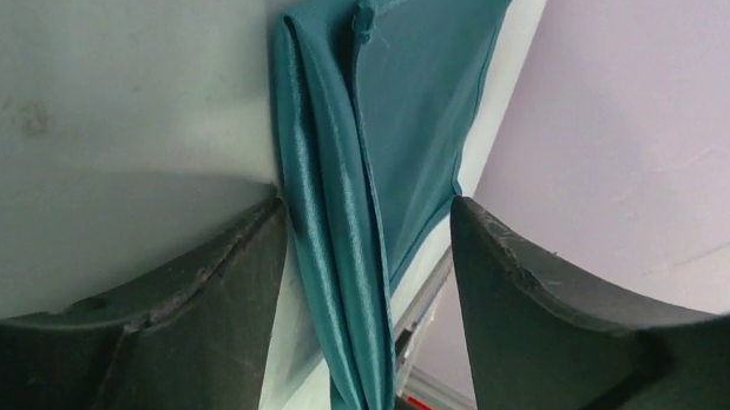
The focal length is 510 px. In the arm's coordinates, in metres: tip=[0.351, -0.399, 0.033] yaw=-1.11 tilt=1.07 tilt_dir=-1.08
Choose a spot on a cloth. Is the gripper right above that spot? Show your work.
Cloth: at (386, 40)
Spot straight below the gripper: (360, 208)
Gap right in the picture ≈ 0.047 m
Gap up in the picture ≈ 0.023 m
Picture right, in the arm's axes = (cos(yaw), sin(yaw)) = (cos(-1.11), sin(-1.11)) = (0.445, -0.896)
Picture up, in the arm's axes = (-sin(yaw), cos(yaw)) = (0.896, 0.445)
Move = gap right × picture right + gap up × picture up = 0.047 × (0.445, -0.896) + 0.023 × (0.896, 0.445) = (0.042, -0.032) m
Goal = tip + move = (0.351, -0.399) + (0.042, -0.032) = (0.393, -0.431) m
Distance to move = √(0.042² + (-0.032)²) = 0.053 m
Lined up (within 0.02 m)? 0.053 ≥ 0.02, so no
